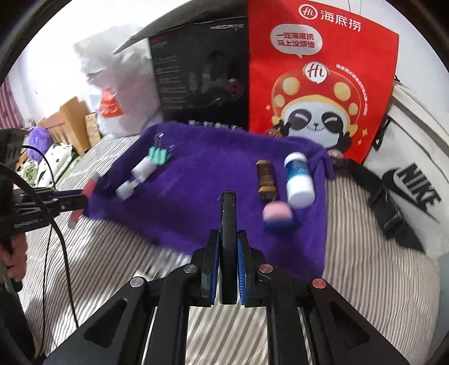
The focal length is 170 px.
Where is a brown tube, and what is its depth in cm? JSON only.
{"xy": [266, 180], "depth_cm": 23.6}
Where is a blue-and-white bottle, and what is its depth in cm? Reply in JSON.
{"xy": [298, 180], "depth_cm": 20.4}
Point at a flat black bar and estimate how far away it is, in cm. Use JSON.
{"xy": [228, 241], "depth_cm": 11.1}
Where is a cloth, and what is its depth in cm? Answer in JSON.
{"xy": [196, 196], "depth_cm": 23.8}
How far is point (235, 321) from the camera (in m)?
0.137
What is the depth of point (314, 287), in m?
0.064
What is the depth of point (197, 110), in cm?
32.6
